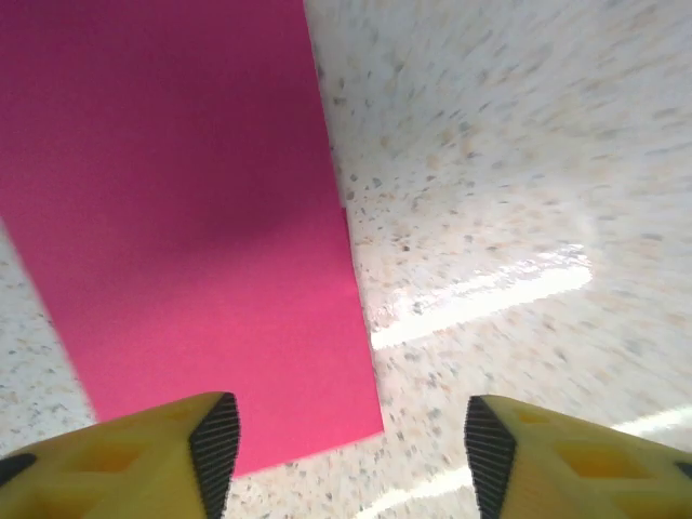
1. I'm aiming for the paper seen at <184, 216>: left or right from here?
Left.
2. How far forward until the jaws are level with the paper seen at <184, 216>, in mm?
71mm.
3. Gripper vs the paper seen at <184, 216> in the camera picture: move up or move down to point straight at it?
Up.
